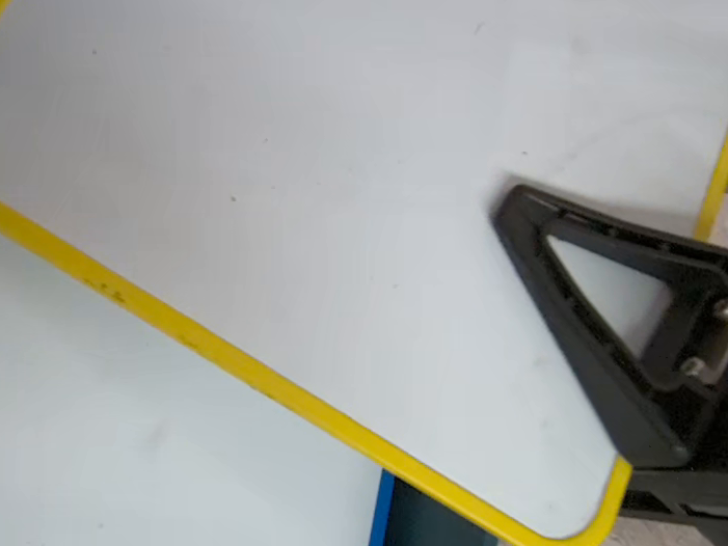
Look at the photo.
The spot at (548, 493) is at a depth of 7.4 inches.
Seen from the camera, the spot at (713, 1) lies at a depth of 9.7 inches.
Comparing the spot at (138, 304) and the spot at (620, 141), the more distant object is the spot at (620, 141).
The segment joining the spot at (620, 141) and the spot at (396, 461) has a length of 4.5 inches.
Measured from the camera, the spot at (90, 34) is 6.7 inches away.
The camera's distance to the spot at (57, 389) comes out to 6.9 inches.
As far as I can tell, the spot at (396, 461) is 7.0 inches from the camera.
